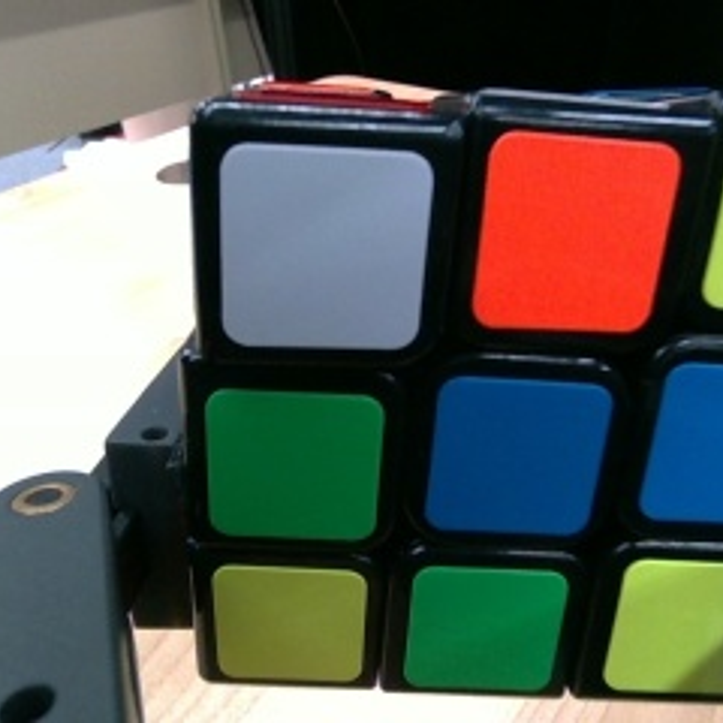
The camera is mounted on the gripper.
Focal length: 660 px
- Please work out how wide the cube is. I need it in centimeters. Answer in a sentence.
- That'd be about 1.8cm.
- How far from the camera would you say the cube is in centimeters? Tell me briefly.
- 6.6cm, roughly.
